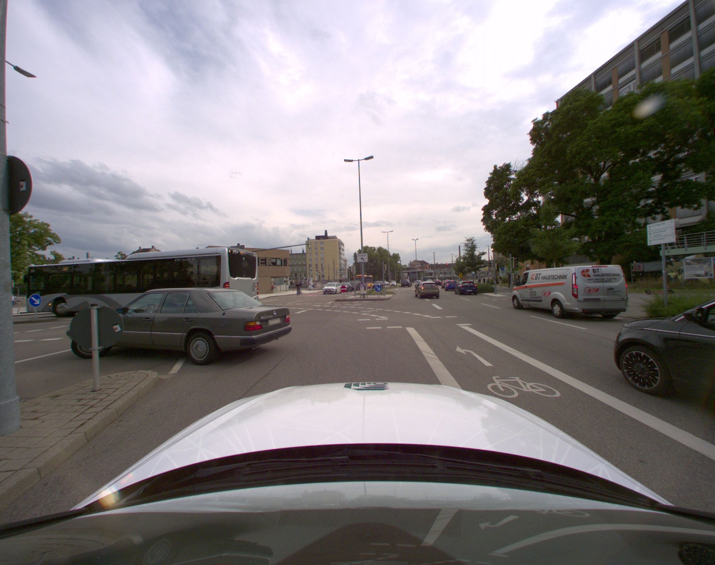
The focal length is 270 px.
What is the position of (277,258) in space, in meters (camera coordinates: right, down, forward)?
(-14.76, -3.76, 46.44)

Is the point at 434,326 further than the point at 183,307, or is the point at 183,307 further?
the point at 434,326

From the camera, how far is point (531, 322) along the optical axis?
935 cm

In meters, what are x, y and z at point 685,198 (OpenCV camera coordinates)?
(27.00, -6.78, 22.33)

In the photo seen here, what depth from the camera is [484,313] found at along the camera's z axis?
12022 millimetres

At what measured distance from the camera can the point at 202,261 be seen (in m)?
14.7

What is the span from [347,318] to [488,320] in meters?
5.40

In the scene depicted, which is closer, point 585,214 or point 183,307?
point 183,307

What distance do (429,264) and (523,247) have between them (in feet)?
150

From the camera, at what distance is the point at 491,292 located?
29.0m

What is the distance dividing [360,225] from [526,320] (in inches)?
635

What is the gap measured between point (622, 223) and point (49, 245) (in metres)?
97.3

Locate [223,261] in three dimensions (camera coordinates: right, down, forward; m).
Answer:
(-7.43, -1.04, 14.28)

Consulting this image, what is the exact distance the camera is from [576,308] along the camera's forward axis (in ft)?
30.6

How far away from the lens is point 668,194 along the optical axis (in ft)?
80.0

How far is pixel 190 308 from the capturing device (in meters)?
5.71

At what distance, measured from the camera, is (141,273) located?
51.1ft

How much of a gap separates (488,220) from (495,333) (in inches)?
1297

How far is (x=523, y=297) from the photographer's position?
12800mm

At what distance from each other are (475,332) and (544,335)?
1.72 meters

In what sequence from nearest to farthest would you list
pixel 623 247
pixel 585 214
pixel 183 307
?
pixel 183 307 → pixel 623 247 → pixel 585 214

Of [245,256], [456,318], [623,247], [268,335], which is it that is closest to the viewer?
[268,335]

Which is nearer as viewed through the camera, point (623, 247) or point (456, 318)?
point (456, 318)
